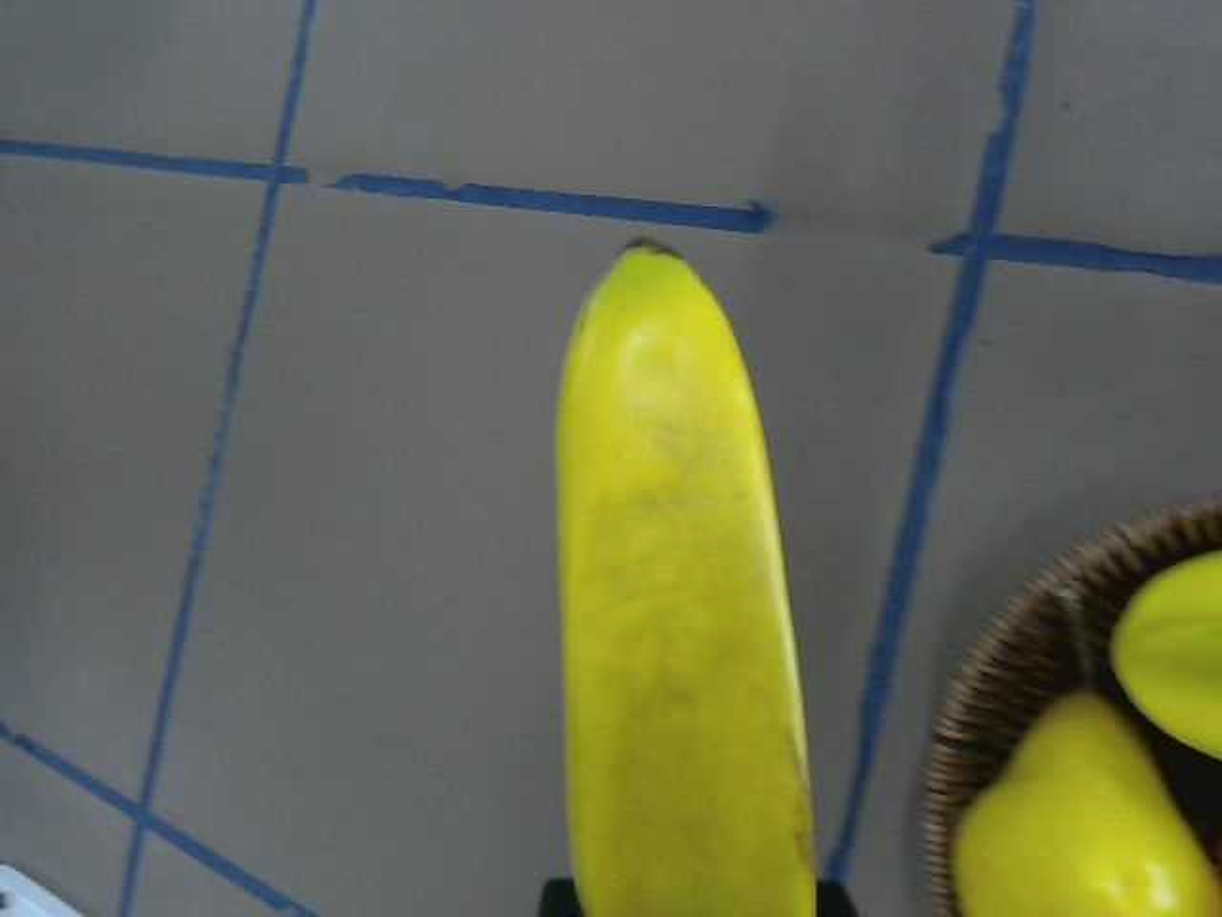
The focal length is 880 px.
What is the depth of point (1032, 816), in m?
0.264
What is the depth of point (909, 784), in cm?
35.0
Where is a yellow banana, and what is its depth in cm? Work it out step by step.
Location: (684, 726)
Endpoints: (561, 586), (783, 577)
Size in pixels = sqrt((783 - 561)^2 + (586 - 577)^2) = 222 px
True size ≈ 3.4 cm
Distance = focal length * true size / size in pixels = 880 * 3.4 / 222 = 13.5 cm
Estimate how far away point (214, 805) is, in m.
0.514
